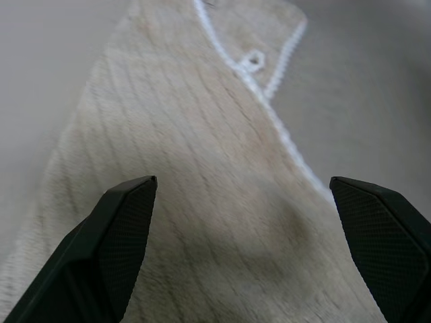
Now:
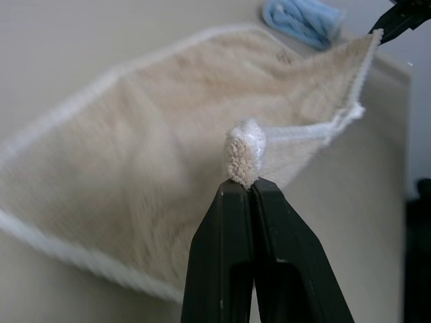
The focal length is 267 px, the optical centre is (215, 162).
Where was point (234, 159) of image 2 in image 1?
moved
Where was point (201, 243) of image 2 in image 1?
on the gripper
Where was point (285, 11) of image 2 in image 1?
out of view
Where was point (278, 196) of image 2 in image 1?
on the gripper
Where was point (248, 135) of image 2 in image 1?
moved
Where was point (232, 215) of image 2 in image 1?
on the gripper
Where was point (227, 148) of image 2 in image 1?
moved
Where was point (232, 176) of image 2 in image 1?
moved
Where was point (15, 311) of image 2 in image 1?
out of view
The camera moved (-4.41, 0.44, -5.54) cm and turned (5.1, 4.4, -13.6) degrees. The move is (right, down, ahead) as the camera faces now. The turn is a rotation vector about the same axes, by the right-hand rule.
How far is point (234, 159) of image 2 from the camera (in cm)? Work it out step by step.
In image 1: it moved, so can't triangulate
Depth by eye: about 8.7 cm
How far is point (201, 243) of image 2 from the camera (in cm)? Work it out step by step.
In image 1: it moves with the camera, so can't triangulate
Depth by eye: about 6.4 cm
